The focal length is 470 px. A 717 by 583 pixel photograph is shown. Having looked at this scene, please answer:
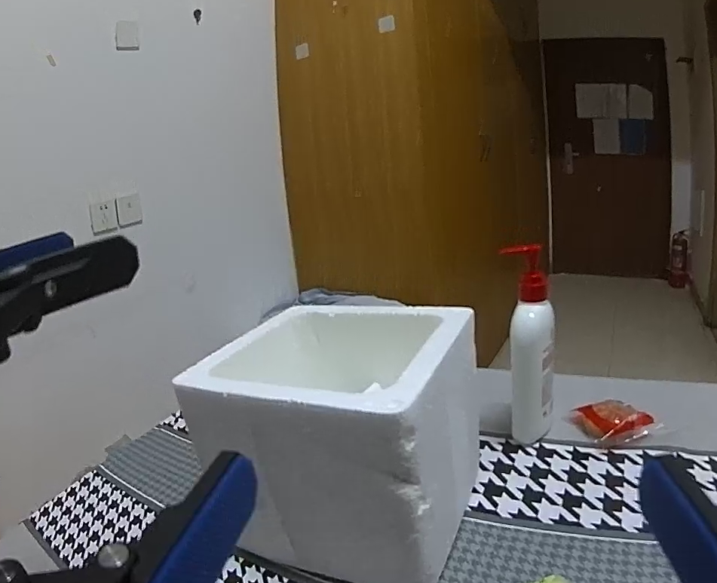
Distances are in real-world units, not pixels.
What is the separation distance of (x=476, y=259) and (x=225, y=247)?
1096 mm

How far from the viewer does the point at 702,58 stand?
2.07 meters

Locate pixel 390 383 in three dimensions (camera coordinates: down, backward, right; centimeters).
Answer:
(8.2, -40.9, 2.8)

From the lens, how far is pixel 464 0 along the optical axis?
1.73m

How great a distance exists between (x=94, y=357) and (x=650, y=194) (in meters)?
3.81

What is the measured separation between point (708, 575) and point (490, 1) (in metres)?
2.66

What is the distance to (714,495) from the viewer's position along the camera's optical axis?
0.28 meters

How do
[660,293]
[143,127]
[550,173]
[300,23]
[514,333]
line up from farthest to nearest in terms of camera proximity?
[550,173], [660,293], [300,23], [143,127], [514,333]

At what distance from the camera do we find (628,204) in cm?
327.3

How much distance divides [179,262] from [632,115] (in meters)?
3.46

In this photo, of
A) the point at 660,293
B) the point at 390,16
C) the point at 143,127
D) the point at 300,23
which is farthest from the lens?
the point at 660,293

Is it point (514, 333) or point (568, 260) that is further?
point (568, 260)

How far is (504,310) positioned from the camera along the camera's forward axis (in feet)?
8.12

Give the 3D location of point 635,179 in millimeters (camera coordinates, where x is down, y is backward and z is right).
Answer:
(-963, -3190, 2195)

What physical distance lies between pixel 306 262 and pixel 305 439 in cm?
161.8

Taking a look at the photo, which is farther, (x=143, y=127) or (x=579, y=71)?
(x=579, y=71)

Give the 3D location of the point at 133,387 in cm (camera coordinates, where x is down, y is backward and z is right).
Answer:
(26.7, -124.6, -68.5)

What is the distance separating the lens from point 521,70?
2668 mm

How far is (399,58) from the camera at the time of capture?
1413 mm

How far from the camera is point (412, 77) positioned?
55.63 inches

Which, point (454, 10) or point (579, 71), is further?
point (579, 71)

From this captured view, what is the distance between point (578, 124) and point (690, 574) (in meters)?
3.96

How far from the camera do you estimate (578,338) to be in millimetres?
2449
